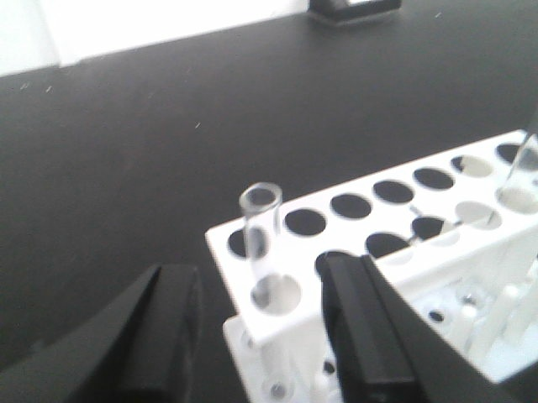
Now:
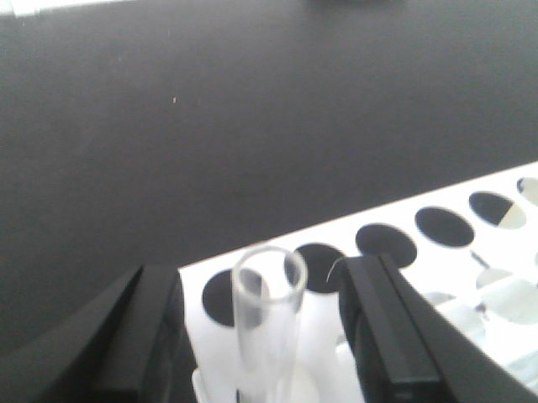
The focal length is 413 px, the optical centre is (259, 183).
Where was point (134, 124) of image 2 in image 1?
[165, 148]
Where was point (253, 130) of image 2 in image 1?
[264, 145]
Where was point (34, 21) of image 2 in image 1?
[76, 70]
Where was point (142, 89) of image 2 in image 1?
[170, 119]
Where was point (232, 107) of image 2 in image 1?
[246, 127]
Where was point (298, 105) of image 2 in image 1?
[303, 121]
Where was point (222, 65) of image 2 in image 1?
[236, 93]
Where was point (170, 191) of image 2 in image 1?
[197, 198]
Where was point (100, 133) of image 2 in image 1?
[138, 157]
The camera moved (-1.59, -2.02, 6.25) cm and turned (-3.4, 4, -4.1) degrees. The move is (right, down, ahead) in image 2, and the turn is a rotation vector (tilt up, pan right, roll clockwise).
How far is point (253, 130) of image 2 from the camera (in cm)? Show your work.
In image 1: (264, 145)
Lens distortion: small
Corrected for the turn = (264, 145) rotated by (3.4, -4, 4.1) degrees = (239, 119)
Disparity in x = 239 − 253 = -14 px
Pixels from centre = 239 − 259 = -20 px
Depth = (focal length × move right − pixels from centre × move ahead) / disparity = (413 × (-1.59) − (-20) × 6.25) / (-14) = (-656.67 − (-125)) / (-14) = -531.67 / (-14) = 38.0 cm
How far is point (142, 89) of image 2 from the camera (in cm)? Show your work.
In image 1: (170, 119)
Lens distortion: small
Corrected for the turn = (170, 119) rotated by (3.4, -4, 4.1) degrees = (144, 85)
Disparity in y = 85 − 89 = -4 px, too small to triangulate
Depth by eye ≈ 42.8 cm
